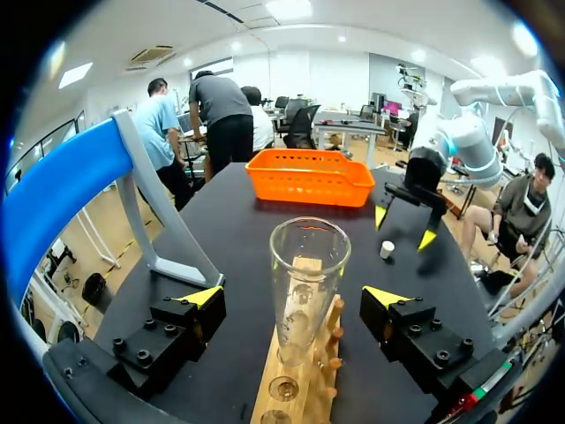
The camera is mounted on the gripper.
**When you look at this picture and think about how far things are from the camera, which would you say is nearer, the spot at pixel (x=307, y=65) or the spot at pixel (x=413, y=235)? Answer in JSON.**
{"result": "spot at pixel (x=413, y=235)"}

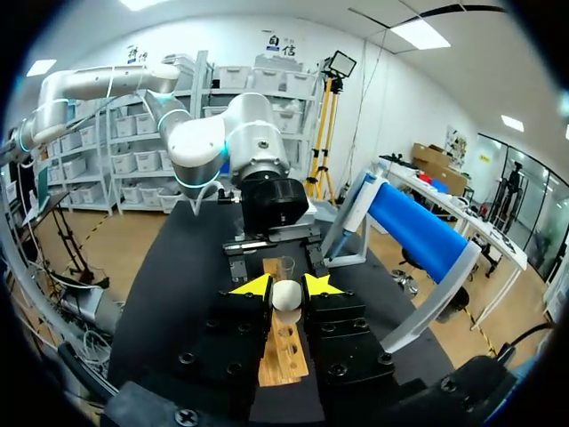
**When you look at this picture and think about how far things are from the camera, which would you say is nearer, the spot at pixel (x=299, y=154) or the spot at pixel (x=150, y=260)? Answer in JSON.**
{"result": "spot at pixel (x=150, y=260)"}

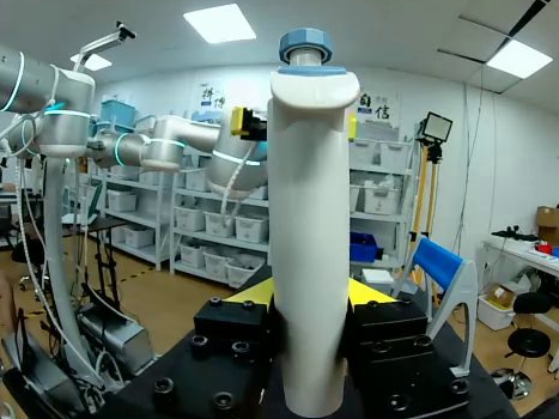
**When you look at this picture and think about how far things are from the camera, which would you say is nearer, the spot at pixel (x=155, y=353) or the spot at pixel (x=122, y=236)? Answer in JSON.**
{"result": "spot at pixel (x=155, y=353)"}

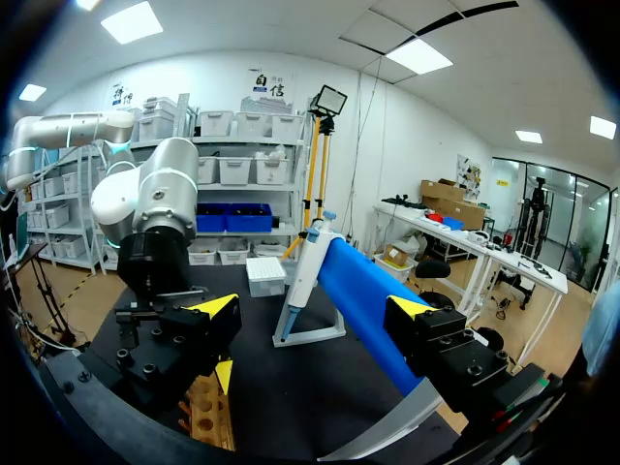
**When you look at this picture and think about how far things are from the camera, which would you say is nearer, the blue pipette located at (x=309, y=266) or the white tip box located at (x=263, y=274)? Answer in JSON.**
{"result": "blue pipette"}

